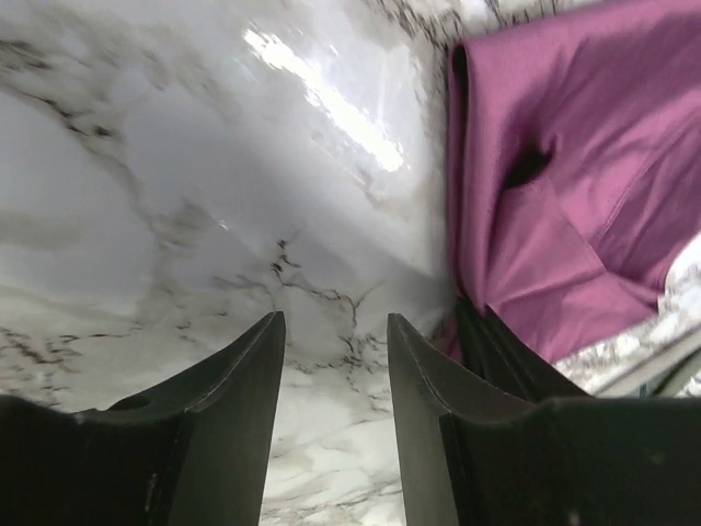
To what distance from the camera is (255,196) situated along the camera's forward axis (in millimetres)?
140

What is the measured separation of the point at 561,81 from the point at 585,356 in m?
0.293

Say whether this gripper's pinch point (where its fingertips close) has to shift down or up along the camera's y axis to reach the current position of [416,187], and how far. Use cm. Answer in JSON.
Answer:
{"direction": "up", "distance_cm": 5.1}

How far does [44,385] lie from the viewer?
140 millimetres

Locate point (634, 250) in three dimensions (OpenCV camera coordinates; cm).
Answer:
(19.7, -1.3, 29.7)

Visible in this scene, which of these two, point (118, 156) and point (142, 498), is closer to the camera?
point (142, 498)

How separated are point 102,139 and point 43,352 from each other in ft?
0.236

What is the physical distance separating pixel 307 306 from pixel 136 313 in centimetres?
6.4

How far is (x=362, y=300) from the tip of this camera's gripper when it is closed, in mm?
46

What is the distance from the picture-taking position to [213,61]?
112 millimetres

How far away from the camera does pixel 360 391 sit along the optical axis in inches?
9.22

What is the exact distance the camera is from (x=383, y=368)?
0.233m

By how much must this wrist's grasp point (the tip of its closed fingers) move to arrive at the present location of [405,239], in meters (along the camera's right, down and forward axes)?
(0.029, -0.031, 0.036)

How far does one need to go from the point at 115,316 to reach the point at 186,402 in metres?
0.082

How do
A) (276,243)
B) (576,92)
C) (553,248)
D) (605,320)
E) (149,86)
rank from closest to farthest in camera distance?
(149,86) → (276,243) → (576,92) → (553,248) → (605,320)

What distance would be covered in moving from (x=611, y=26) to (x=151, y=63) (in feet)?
0.551

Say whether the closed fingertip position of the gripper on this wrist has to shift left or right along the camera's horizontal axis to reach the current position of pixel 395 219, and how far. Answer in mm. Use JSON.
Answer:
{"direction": "right", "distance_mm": 24}

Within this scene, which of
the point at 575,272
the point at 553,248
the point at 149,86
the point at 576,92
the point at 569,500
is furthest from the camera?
the point at 575,272

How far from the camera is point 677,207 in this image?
0.292 metres

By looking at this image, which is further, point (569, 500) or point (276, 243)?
point (276, 243)

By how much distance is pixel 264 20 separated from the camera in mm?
113

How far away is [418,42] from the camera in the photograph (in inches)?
5.42

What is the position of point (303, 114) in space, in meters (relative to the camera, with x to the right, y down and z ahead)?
(-0.015, -0.048, 0.132)

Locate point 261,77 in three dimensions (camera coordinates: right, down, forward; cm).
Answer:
(-2.6, -5.4, 12.0)

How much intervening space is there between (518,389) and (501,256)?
6.4 centimetres

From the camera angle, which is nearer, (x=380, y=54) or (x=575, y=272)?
(x=380, y=54)

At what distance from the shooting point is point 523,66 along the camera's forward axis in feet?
0.501
